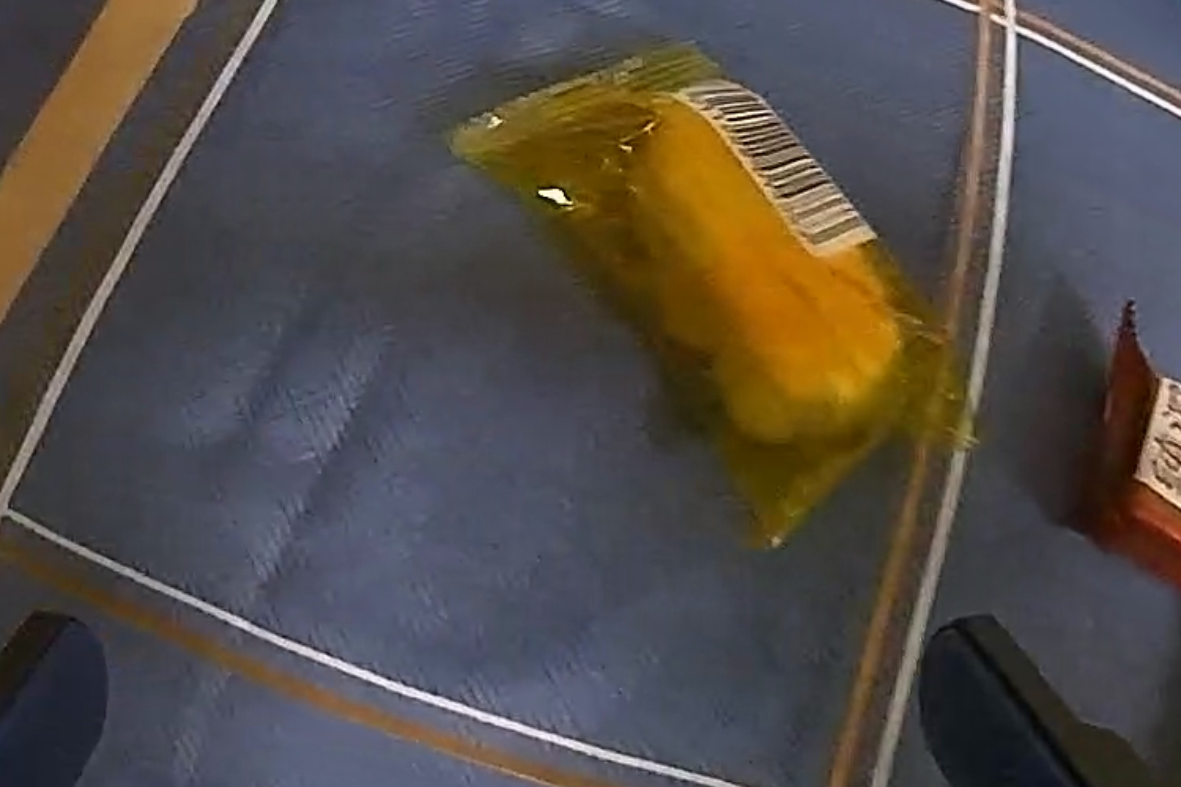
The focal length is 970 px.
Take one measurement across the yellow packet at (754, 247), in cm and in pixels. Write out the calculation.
Physical span ≈ 5.1 cm
Edge pixels: (644, 334), (835, 185)
Span in the image = √((835 - 644)² + (334 - 185)²) = 242 px
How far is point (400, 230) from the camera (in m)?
0.22
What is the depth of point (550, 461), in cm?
20.2
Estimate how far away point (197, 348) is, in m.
0.21
